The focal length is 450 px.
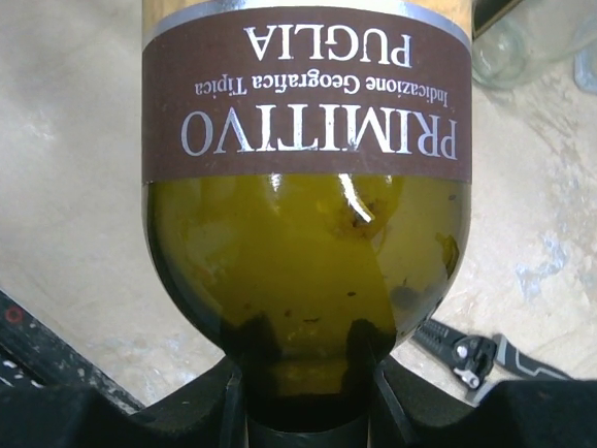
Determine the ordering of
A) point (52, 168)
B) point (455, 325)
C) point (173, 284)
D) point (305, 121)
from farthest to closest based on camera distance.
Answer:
point (455, 325)
point (52, 168)
point (173, 284)
point (305, 121)

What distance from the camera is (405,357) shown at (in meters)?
0.322

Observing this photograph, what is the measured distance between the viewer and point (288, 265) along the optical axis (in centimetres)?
7.6

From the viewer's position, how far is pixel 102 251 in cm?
29.2

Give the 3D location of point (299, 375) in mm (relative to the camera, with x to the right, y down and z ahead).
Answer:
(0, 30, 87)

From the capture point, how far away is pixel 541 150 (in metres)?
0.375

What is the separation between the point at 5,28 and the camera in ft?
0.983

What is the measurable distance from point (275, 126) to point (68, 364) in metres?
0.269

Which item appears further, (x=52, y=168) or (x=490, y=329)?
(x=490, y=329)

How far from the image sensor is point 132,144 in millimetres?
306

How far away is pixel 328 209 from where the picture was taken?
0.072m

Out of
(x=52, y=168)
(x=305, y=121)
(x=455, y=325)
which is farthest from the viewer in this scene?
(x=455, y=325)

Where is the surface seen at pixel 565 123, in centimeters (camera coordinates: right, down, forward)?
(23.6, -8.9, 38.5)

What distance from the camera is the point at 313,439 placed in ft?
0.304

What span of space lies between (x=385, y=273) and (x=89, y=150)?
0.275 metres

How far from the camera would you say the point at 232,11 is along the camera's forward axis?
71 millimetres

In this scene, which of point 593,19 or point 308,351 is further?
point 593,19

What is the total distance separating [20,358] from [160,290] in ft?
0.292

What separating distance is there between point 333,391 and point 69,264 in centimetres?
24.8

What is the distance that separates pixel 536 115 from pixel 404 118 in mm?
368

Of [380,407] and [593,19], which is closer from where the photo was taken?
[380,407]

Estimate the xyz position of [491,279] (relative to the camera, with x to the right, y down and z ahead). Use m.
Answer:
(0.153, 0.044, 0.347)

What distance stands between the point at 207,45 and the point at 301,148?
2.3 cm
